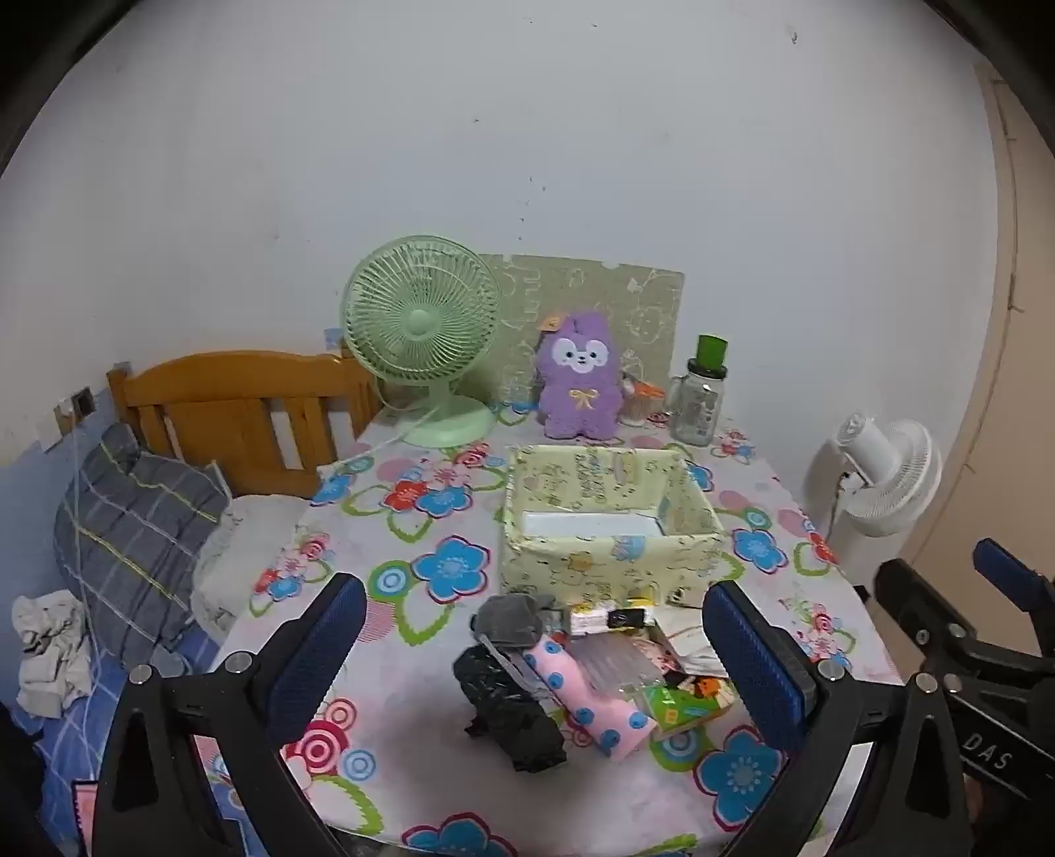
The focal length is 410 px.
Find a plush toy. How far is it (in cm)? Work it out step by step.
Location: (577, 361)
Edge pixels: (542, 379), (621, 373)
Apparent span = sqrt((621 - 542)^2 + (379 - 373)^2) = 79 px
True span: about 13.4 cm
Distance from the camera = focal length * true span / apparent span = 410 * 13.4 / 79 = 69.5 cm
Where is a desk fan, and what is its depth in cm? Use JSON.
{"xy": [419, 308], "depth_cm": 47.6}
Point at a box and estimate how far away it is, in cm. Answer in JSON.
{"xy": [584, 480], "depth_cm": 46.2}
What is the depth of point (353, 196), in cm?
57.1
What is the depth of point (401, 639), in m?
0.34
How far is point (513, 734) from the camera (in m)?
0.24
